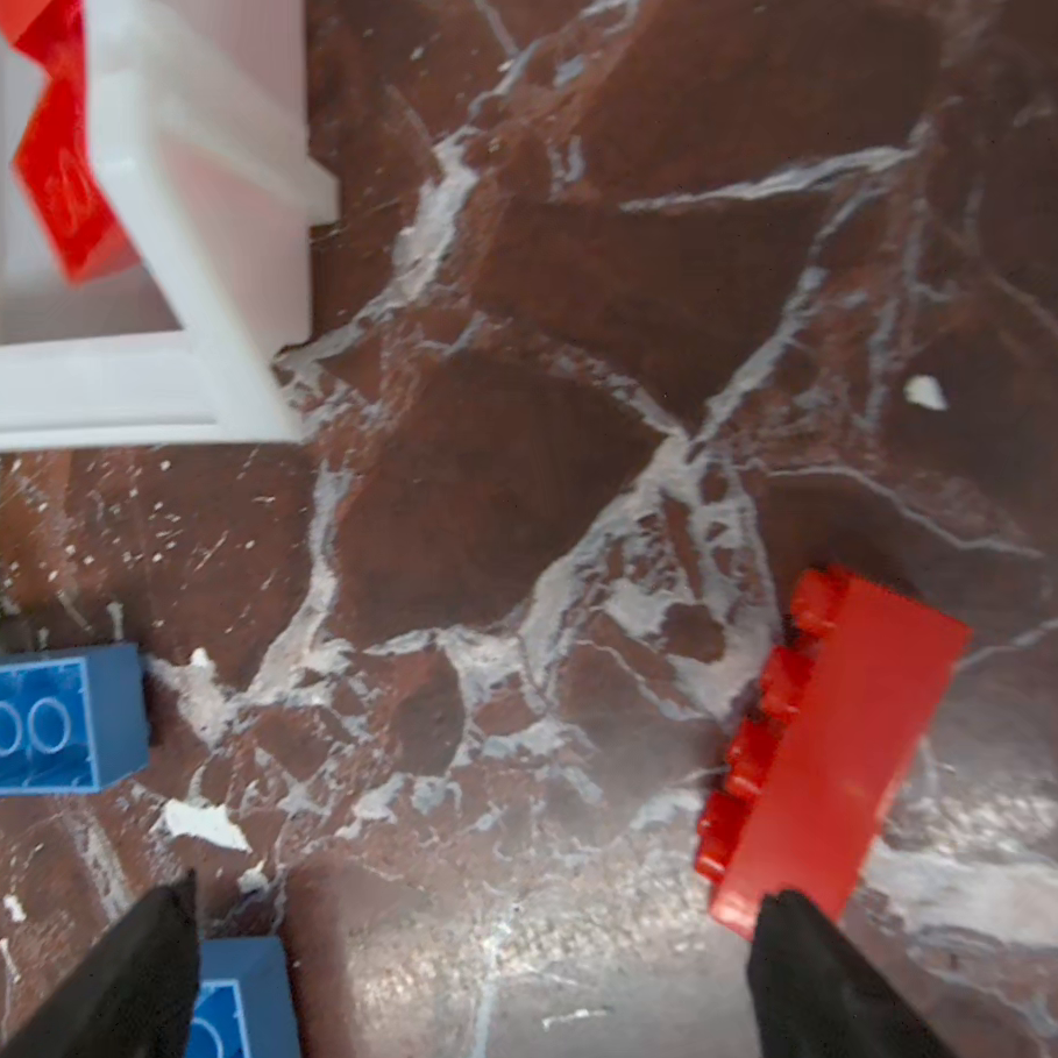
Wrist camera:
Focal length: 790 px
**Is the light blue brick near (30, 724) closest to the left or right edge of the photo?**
left

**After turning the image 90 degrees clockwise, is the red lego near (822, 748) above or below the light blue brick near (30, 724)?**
below

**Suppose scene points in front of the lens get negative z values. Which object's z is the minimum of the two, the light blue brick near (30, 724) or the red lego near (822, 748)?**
the light blue brick

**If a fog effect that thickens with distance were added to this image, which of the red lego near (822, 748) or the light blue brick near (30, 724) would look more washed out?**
the light blue brick

